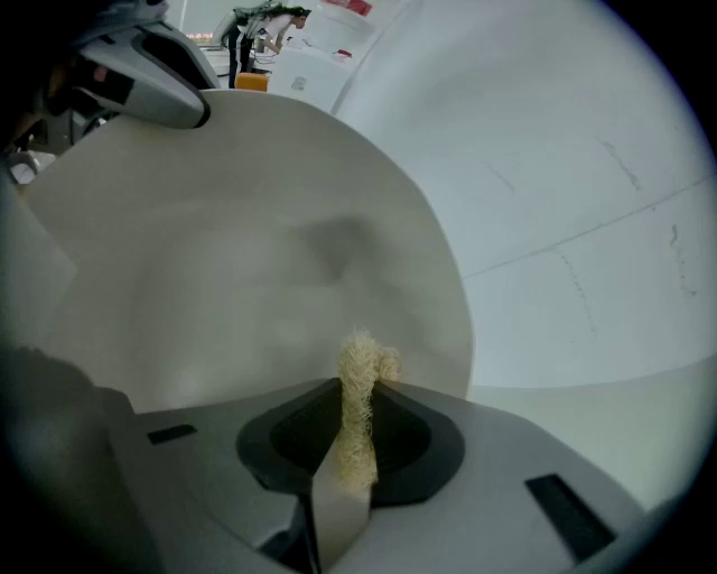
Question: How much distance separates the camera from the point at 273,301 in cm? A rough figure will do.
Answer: 13

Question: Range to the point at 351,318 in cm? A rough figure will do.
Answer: 15

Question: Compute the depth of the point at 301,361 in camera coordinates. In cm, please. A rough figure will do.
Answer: 13

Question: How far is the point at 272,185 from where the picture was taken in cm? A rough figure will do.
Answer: 12

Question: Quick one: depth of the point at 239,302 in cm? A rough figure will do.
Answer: 12

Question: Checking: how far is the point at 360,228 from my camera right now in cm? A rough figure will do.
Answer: 15

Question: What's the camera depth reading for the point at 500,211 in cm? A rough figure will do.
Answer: 10

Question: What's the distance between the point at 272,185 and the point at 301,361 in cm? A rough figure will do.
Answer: 15

